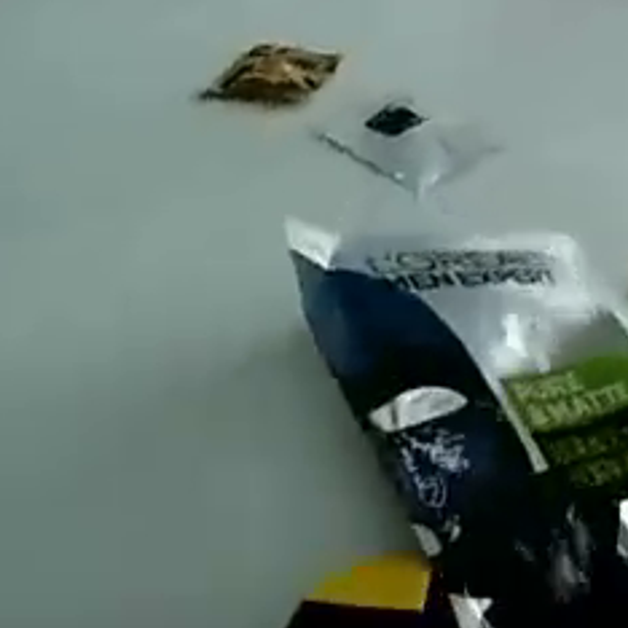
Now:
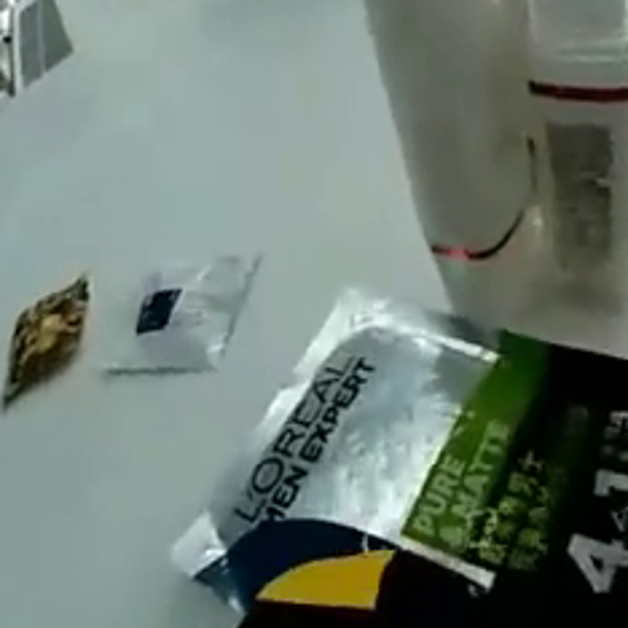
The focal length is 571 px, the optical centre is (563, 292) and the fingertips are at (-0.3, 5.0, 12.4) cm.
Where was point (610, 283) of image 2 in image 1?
out of view
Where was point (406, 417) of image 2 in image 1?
[553, 322]
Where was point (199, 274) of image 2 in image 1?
[447, 121]
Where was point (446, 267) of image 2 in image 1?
out of view
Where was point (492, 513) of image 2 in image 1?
[578, 435]
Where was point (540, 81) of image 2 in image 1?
out of view
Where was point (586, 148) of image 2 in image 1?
out of view
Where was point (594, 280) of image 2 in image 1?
out of view
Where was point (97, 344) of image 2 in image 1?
[323, 111]
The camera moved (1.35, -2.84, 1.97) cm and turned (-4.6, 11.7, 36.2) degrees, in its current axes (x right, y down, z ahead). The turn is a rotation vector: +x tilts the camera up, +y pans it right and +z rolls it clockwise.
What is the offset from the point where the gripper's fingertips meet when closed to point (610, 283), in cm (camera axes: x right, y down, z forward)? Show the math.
Same point in image 1: out of view, so can't triangulate
Depth by eye ≈ 18.5 cm
Right of the camera = (x − centre x) × depth ÷ focal length = (610 − 563) × 18.5 ÷ 571 = 1.5 cm
Down from the camera = (y − centre y) × depth ÷ focal length = (283 − 292) × 18.5 ÷ 571 = -0.3 cm
Offset = (right, down, depth) − fingertips = (1.5, -0.3, 18.5) − (-0.3, 5.0, 12.4) = (1.8, -5.3, 6.1) cm
Between the fingers? no
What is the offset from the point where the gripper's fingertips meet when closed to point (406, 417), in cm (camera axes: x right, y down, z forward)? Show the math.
Same point in image 1: (553, 322)
Lens distortion: small
Corrected for the turn = (553, 322) rotated by (4.6, -11.7, -36.2) degrees = (448, 316)
Parallax in y = 316 − 417 = -101 px
Pixels from centre = 316 − 292 = 24 px
Depth = (focal length × move down − pixels from centre × move ahead) ÷ parallax = (571 × (-2.84) − 24 × 1.97) ÷ (-101) = (-1621.64 − 47.28) ÷ (-101) = -1668.92 ÷ (-101) = 16.5 cm
Right of the camera ≈ -4.7 cm
Down from the camera ≈ 3.8 cm
Offset = (right, down, depth) − fingertips = (-4.7, 3.8, 16.5) − (-0.3, 5.0, 12.4) = (-4.4, -1.2, 4.1) cm
Between the fingers? no
